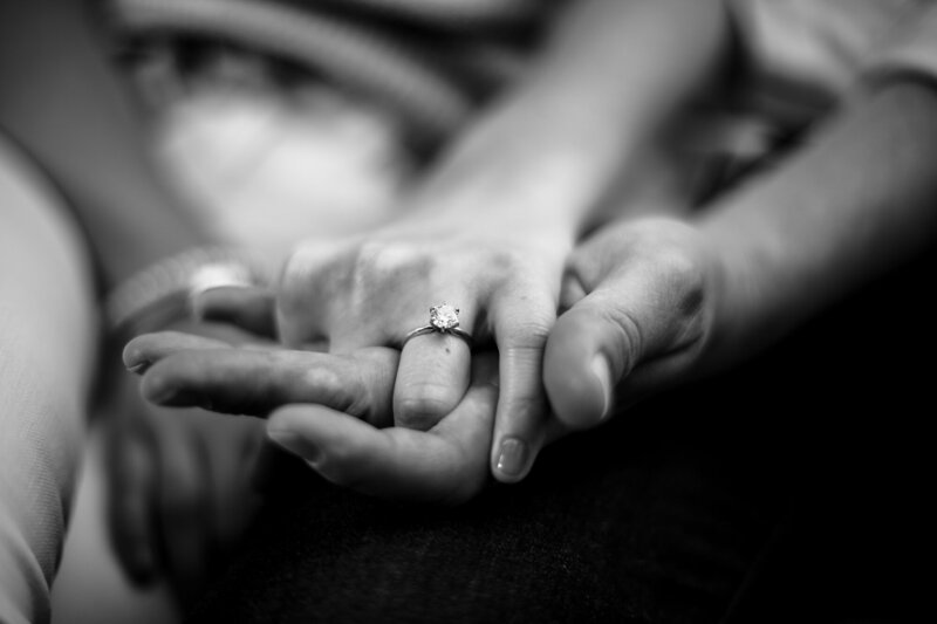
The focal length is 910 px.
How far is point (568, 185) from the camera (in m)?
0.43
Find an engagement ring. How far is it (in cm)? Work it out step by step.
Location: (442, 324)
Endpoints: (407, 335), (458, 322)
Apparent size = sqrt((458 - 407)^2 + (335 - 322)^2) = 53 px
Physical size ≈ 1.8 cm
Distance = focal length * physical size / apparent size = 910 * 1.8 / 53 = 30.9 cm
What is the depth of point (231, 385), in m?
0.26
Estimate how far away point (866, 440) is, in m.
0.38
